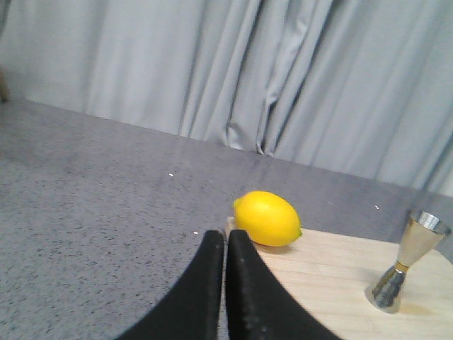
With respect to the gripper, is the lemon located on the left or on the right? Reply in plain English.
Right.
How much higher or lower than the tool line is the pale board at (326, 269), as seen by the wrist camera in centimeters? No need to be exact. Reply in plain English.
Looks like 22 cm down.
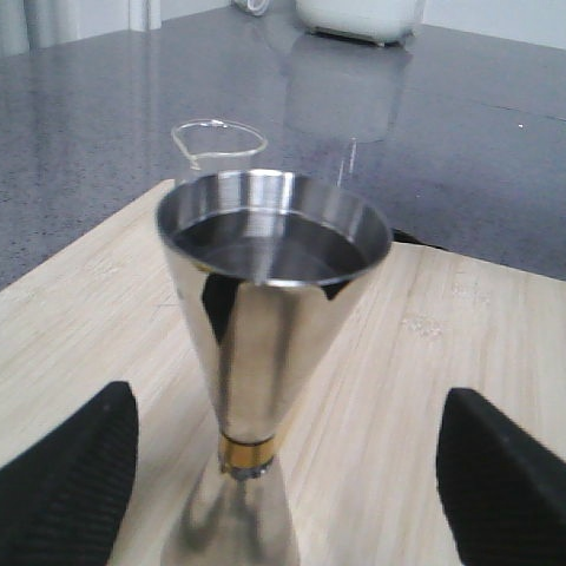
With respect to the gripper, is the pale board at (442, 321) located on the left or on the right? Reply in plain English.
Right.
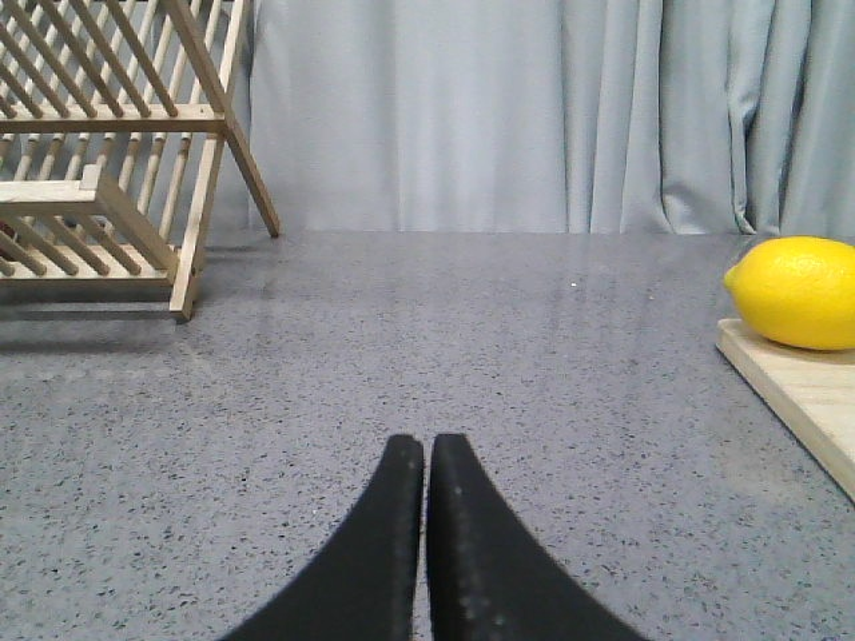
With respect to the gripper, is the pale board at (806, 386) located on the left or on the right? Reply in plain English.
Right.
